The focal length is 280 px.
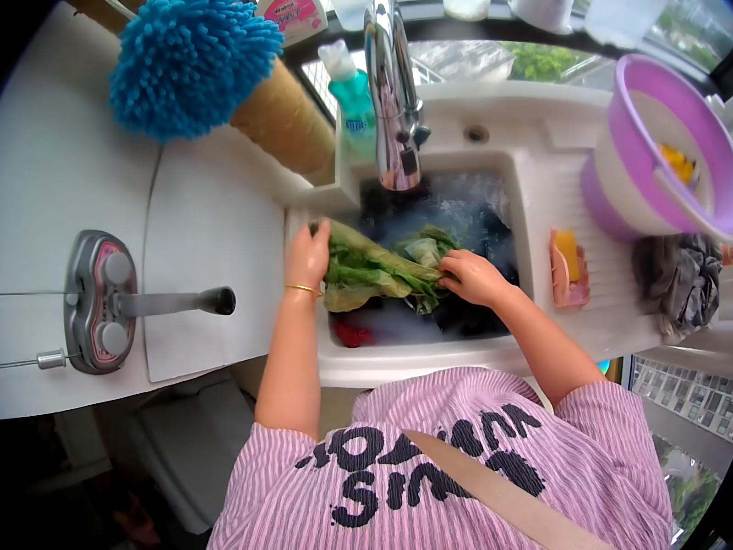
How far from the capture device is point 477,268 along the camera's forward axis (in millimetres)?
475

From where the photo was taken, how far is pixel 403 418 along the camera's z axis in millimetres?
341

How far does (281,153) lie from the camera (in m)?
0.45

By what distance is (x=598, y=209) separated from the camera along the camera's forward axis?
448mm

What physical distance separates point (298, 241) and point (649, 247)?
0.72m

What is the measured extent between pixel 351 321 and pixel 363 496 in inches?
17.34

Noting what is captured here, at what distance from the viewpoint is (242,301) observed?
1.442 feet

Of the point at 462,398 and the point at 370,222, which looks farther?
the point at 370,222

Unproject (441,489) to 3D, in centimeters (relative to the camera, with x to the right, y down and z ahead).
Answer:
(5.5, 17.1, 17.0)

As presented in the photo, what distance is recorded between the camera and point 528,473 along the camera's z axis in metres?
0.17

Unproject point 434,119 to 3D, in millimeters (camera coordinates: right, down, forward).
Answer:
(144, -349, 547)

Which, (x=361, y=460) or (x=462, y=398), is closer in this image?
(x=361, y=460)

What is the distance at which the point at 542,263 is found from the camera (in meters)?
0.48

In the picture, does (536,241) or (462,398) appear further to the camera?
(536,241)

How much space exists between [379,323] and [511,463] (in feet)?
1.44

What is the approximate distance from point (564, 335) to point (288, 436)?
42.0 centimetres

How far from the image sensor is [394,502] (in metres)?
0.17

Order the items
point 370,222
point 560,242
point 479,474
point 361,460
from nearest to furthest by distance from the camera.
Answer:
point 479,474
point 361,460
point 560,242
point 370,222

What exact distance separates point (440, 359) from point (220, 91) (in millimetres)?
578

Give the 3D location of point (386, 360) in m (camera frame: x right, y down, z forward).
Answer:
(0.039, 0.177, 0.566)

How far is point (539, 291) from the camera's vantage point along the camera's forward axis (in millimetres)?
477

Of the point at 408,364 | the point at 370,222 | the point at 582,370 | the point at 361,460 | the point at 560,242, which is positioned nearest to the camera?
the point at 361,460

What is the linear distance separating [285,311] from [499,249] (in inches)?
17.89
